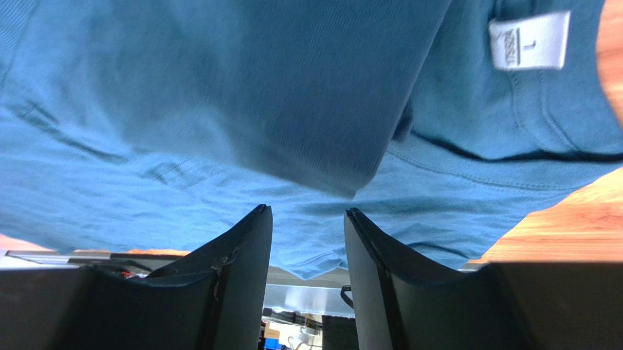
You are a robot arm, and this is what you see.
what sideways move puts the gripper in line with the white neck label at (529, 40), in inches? From here, 2.7 in right.
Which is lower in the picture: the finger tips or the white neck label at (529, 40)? In the picture, the finger tips appear lower than the white neck label at (529, 40).
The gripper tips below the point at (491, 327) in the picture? No.
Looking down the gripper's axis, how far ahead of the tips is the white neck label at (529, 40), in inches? 0.5 in.
